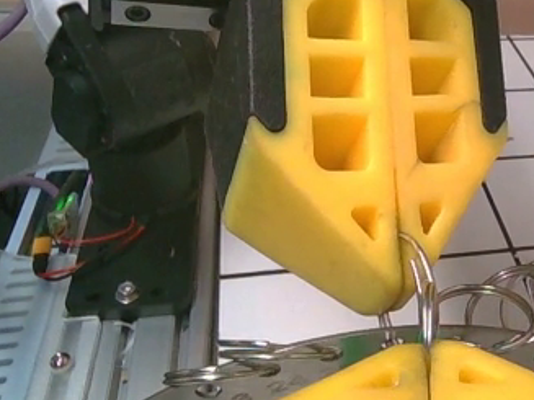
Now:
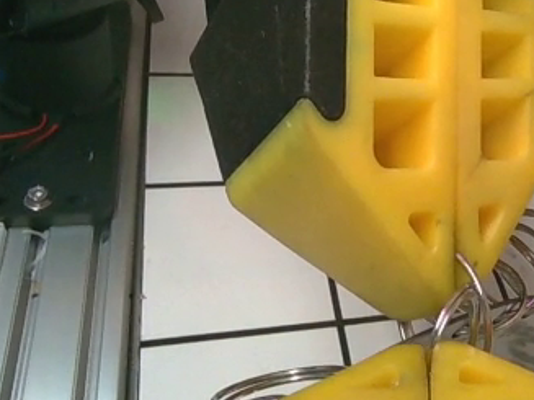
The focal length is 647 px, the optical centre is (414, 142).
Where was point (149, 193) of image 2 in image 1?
[223, 283]
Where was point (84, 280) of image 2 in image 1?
[166, 365]
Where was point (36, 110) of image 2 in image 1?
[126, 213]
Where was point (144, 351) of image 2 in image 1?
out of view
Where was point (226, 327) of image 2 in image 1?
out of view
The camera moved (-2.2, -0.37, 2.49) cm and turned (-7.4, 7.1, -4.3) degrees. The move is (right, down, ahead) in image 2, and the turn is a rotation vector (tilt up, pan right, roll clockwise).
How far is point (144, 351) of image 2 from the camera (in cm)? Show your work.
Same point in image 1: out of view, so can't triangulate
Estimated depth ≈ 30.6 cm
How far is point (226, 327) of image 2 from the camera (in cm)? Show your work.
Same point in image 1: out of view, so can't triangulate
Estimated depth ≈ 32.4 cm
